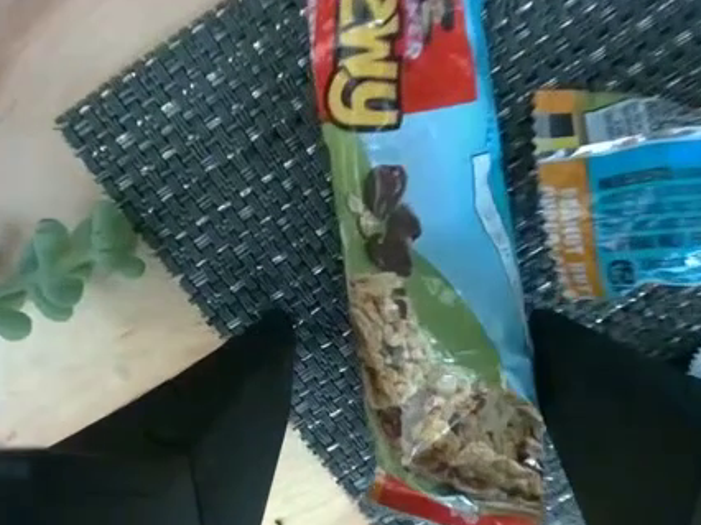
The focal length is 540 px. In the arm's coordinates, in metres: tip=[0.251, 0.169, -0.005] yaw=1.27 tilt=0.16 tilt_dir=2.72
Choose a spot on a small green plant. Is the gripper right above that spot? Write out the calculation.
Small green plant: pixel (66, 255)
Spot straight below the gripper: (425, 340)
Error right in the picture ≈ -0.070 m
Error up in the picture ≈ 0.018 m
Picture right, in the arm's axes = (cos(yaw), sin(yaw)) = (cos(1.27), sin(1.27)) = (0.296, 0.955)
Picture up, in the arm's axes = (-sin(yaw), cos(yaw)) = (-0.955, 0.296)
Move = error right × picture right + error up × picture up = -0.070 × (0.296, 0.955) + 0.018 × (-0.955, 0.296) = (-0.038, -0.062) m
New position = tip + move = (0.251, 0.169) + (-0.038, -0.062) = (0.213, 0.107) m
Length of the move = √((-0.038)² + (-0.062)²) = 0.073 m
Lined up (within 0.02 m)? 0.073 ≥ 0.02, so no
